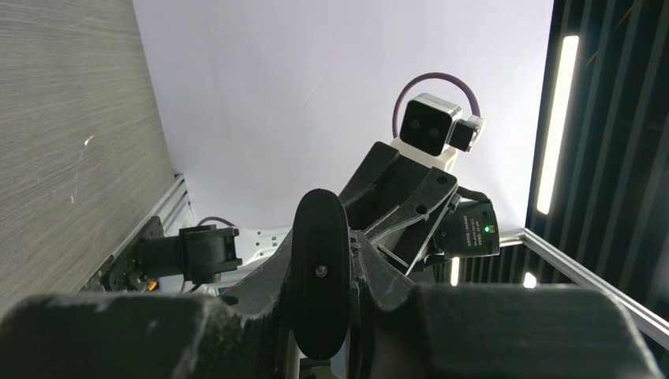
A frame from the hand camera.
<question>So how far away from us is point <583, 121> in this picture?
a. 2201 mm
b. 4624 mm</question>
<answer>a</answer>
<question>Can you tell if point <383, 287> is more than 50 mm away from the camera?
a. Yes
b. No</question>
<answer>a</answer>
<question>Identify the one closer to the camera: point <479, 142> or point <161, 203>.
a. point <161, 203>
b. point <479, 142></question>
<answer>a</answer>
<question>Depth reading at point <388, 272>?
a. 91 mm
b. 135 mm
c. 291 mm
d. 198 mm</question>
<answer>a</answer>
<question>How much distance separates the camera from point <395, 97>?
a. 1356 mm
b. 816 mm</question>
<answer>b</answer>
